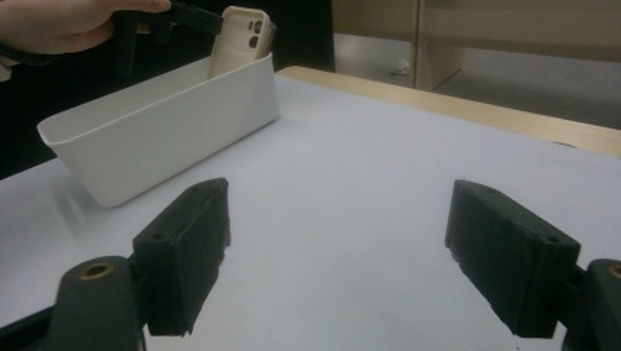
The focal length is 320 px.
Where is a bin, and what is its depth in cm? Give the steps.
Position in the image: (160, 138)
Opposite edges: (68, 166), (274, 89)
Apparent span = sqrt((274 - 68)**2 + (166 - 89)**2) = 220 px
Physical span ~ 25.5 cm
Depth = focal length * physical span / apparent span = 320 * 25.5 / 220 = 37.1 cm
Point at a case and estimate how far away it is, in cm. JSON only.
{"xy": [239, 40], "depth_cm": 45.1}
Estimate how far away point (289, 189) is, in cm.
34.7
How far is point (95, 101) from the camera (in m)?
0.380
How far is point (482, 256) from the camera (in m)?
0.078
